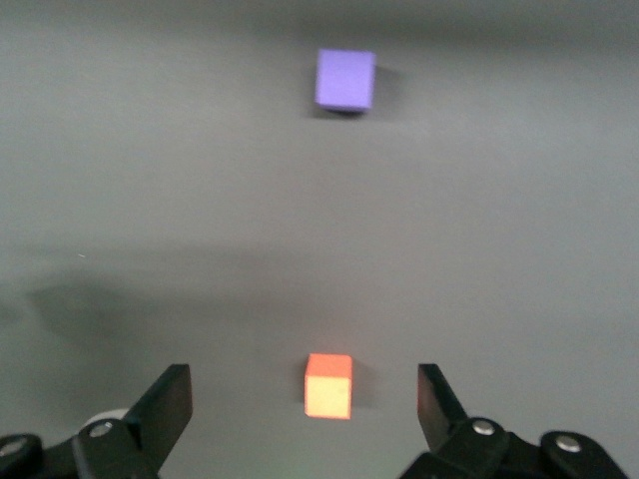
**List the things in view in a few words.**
Purple block, orange block, black gripper fingers, grey surface

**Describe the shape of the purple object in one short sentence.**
It is shaped like a cube.

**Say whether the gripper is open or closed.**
The gripper is open, with a wide gap between its two black fingers.

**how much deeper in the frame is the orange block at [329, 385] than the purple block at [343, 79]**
89 mm.

